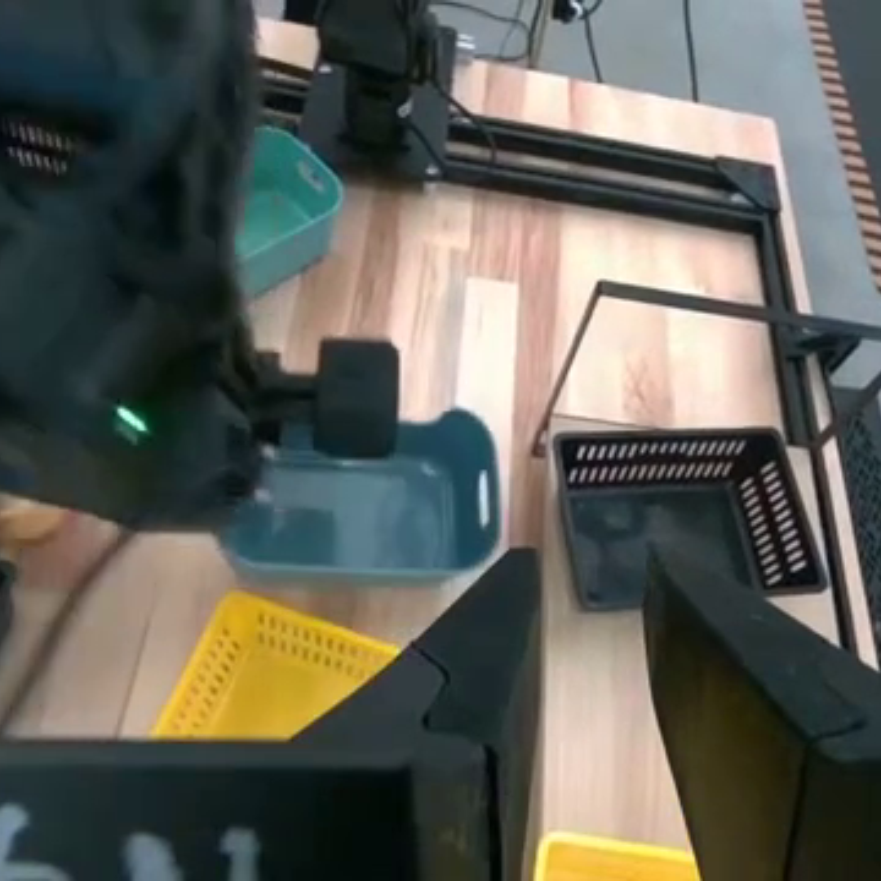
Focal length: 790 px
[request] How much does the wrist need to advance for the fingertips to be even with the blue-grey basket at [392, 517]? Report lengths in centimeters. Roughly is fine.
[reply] 38 centimeters
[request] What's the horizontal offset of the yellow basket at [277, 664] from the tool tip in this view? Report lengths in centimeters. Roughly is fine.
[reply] 16 centimeters to the left
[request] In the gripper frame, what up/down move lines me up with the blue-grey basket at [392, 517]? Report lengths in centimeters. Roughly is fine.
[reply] 17 centimeters down
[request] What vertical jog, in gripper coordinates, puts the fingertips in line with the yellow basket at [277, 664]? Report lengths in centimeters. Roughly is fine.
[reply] 24 centimeters down
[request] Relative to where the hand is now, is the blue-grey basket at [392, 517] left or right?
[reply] left
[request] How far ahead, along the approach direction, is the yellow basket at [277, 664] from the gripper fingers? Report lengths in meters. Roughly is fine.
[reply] 0.31 meters
